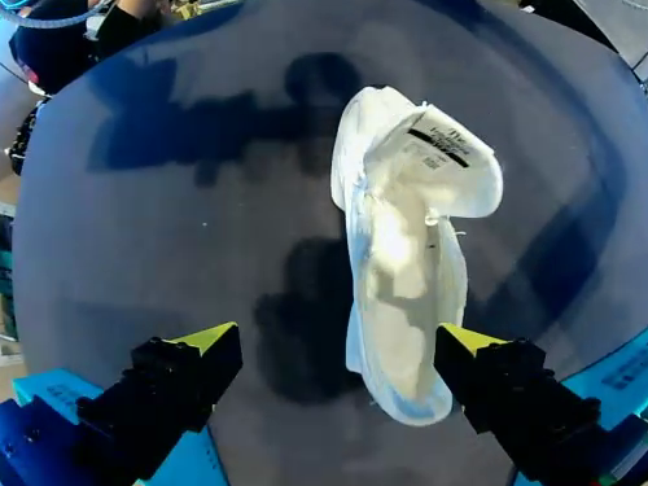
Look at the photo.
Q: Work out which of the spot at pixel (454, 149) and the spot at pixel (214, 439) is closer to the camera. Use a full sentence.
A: Of the spot at pixel (454, 149) and the spot at pixel (214, 439), the lower depth value goes to the spot at pixel (454, 149).
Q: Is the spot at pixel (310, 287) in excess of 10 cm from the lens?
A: Yes
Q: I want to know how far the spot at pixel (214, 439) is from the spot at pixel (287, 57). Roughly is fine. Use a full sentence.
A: The Euclidean distance from the spot at pixel (214, 439) to the spot at pixel (287, 57) measures 50 cm.
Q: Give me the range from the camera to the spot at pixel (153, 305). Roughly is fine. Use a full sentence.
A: Along the camera's viewing axis, the spot at pixel (153, 305) is 28 cm out.
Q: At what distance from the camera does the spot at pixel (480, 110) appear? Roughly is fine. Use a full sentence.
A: Looking through the camera, the spot at pixel (480, 110) is about 27 cm away.
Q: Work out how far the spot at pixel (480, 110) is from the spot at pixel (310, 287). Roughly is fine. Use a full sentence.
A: The Euclidean distance from the spot at pixel (480, 110) to the spot at pixel (310, 287) measures 29 cm.
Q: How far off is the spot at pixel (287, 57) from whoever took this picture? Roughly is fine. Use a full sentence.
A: The distance from the camera to the spot at pixel (287, 57) is 30 cm.
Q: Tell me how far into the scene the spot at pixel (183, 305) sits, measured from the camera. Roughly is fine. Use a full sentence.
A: The z-distance from the camera to the spot at pixel (183, 305) is 28 cm.
